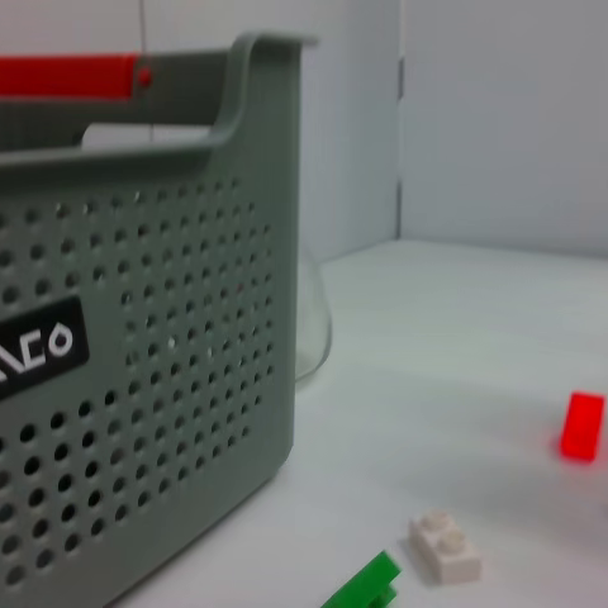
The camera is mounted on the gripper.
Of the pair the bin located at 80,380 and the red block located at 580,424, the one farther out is the red block.
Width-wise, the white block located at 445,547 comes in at 18 mm.
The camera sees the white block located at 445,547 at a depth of 284 mm.
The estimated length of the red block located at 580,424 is 33 mm.
